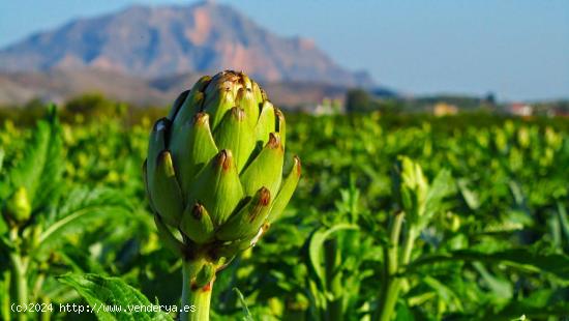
the green artichoke at (218, 168) width across (centimeters): 8.2
camera range to the green artichoke at (218, 168) (centimeters): 61.5
